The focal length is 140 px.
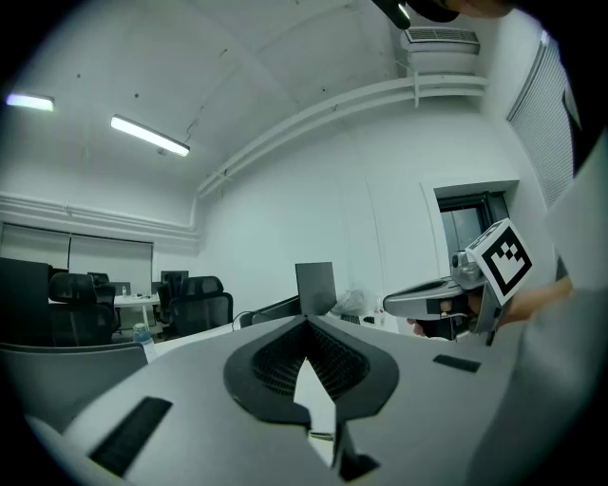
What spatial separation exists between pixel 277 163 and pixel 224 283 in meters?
2.198

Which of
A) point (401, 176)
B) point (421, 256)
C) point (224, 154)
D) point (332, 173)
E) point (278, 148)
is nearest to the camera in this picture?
point (421, 256)

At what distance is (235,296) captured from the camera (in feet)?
7.038

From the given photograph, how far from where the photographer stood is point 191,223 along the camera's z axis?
2380 millimetres

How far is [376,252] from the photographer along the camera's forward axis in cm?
126.1

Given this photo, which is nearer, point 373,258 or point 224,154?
point 373,258

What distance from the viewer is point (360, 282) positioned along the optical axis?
4.286 ft

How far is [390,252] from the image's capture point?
47.07 inches

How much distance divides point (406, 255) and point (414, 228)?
0.264 metres

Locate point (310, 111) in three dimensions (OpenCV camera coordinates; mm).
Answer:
(75, -1468, 1250)

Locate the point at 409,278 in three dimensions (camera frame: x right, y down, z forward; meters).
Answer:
(0.950, 0.312, 1.088)

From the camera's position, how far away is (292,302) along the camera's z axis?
791 millimetres

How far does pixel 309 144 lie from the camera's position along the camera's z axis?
1768 millimetres

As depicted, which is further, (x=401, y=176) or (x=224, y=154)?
(x=224, y=154)

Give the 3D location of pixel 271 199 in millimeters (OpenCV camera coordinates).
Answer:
(-459, -631, 1972)

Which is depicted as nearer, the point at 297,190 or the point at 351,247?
the point at 351,247

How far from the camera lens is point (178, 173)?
2.244 meters

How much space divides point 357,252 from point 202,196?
10.448ft

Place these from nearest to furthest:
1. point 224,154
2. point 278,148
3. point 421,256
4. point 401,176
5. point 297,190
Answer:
point 421,256 → point 401,176 → point 297,190 → point 278,148 → point 224,154

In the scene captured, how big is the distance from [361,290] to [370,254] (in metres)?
0.363

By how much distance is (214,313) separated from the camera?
39.12 inches

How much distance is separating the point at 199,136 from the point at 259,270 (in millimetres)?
2444

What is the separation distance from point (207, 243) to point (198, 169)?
1.580 metres
